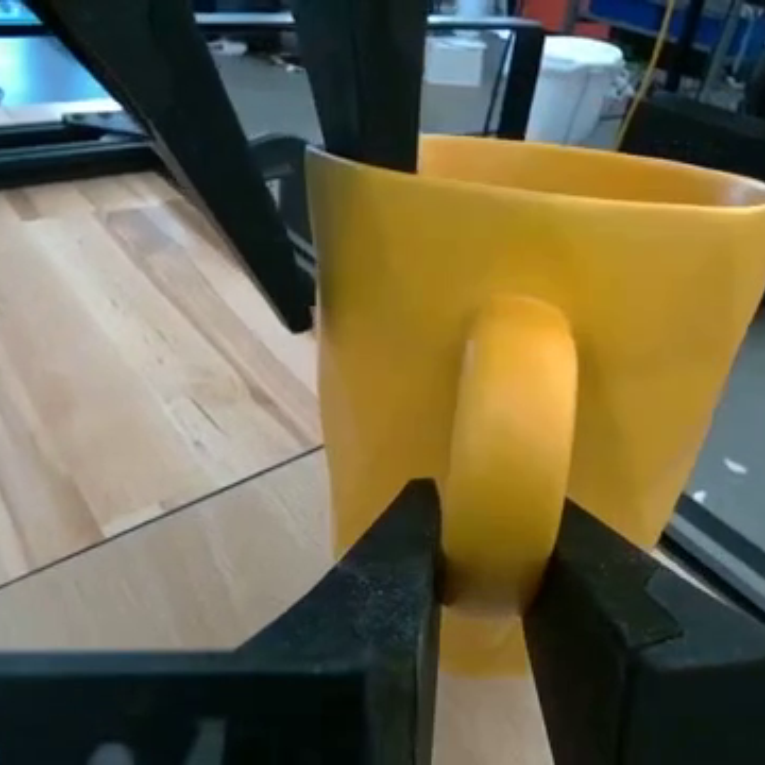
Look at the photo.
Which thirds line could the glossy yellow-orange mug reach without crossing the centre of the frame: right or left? right
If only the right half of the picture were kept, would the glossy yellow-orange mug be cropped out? no
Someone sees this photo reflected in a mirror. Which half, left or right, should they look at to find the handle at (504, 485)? left
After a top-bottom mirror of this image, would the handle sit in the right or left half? right
